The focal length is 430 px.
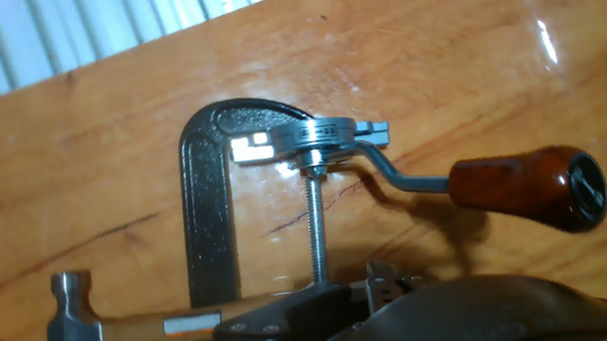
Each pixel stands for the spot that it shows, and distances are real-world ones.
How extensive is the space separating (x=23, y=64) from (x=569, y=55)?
55.2 cm

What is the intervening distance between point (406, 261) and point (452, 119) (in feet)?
0.494

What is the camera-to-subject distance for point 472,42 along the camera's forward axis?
0.438 m

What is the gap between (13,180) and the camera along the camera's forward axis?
0.422m

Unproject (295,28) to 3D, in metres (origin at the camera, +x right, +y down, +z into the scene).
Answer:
(-0.014, -0.145, 0.435)

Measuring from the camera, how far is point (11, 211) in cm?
42.0

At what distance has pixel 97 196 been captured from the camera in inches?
16.66

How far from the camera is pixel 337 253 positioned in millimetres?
426

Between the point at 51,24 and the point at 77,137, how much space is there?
0.392 feet

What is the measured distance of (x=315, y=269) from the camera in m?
0.407

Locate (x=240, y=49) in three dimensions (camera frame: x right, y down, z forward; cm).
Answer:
(-7.0, -12.4, 43.3)

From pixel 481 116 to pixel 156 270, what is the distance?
0.358 meters

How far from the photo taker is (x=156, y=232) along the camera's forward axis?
16.65 inches

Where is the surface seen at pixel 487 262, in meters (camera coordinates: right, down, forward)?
(0.178, 0.090, 0.429)

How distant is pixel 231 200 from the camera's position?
425 millimetres

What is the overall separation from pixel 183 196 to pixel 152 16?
0.186 m

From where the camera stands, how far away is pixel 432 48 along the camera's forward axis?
17.19 inches

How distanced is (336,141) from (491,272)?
0.218 m
